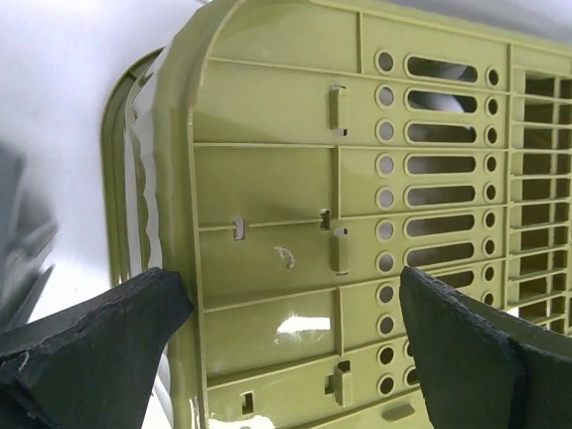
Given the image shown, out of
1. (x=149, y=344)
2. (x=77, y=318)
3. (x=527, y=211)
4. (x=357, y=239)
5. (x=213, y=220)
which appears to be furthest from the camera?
(x=527, y=211)

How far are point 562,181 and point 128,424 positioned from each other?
0.286 m

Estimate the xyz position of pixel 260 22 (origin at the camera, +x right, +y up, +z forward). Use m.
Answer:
(-0.011, 0.080, 0.165)

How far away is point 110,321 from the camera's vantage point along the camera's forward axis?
0.097 m

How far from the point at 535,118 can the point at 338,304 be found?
0.188m

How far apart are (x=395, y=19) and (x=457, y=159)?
0.082 m

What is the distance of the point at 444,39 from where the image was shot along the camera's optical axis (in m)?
0.210

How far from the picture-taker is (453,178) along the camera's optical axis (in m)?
0.218

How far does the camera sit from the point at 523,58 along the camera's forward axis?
23.8 centimetres

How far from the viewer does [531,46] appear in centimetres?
23.8

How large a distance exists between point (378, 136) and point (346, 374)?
116 mm

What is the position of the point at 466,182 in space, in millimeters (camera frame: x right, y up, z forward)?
(103, 18, 222)

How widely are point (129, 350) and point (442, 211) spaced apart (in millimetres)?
172

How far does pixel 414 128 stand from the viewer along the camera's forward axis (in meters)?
0.206

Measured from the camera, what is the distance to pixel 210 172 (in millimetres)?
158

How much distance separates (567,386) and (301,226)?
0.124m

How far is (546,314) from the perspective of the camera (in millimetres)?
253

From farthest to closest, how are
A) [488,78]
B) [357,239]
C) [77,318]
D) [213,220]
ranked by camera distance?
[488,78]
[357,239]
[213,220]
[77,318]

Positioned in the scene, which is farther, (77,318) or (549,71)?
(549,71)

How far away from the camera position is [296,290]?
175 millimetres

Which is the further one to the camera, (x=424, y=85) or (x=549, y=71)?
(x=549, y=71)

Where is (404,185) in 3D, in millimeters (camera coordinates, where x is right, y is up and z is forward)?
(61, 15, 202)

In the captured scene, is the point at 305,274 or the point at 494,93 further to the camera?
the point at 494,93
